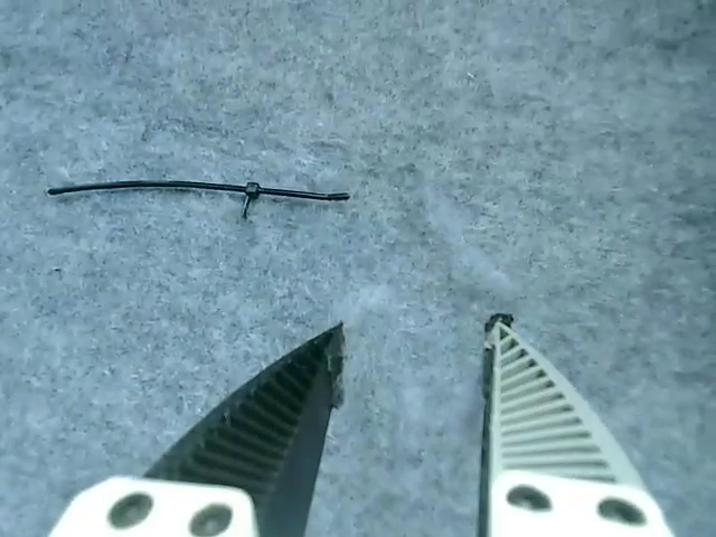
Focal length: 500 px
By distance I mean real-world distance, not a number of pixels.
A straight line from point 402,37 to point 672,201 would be eleven centimetres long.
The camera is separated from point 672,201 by seventeen centimetres.
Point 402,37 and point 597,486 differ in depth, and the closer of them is point 597,486.
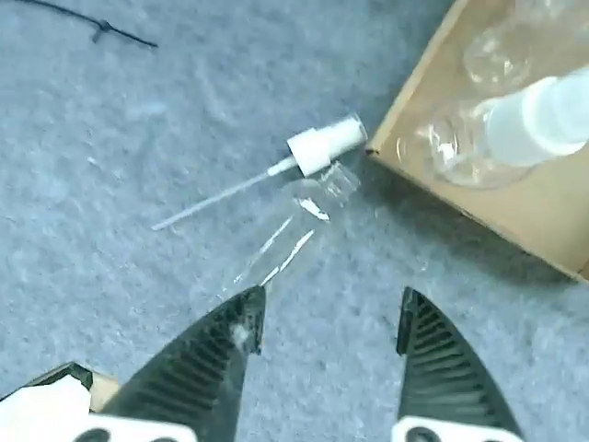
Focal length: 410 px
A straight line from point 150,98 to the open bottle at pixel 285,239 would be eleven centimetres long.
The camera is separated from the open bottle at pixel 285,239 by twenty-four centimetres.
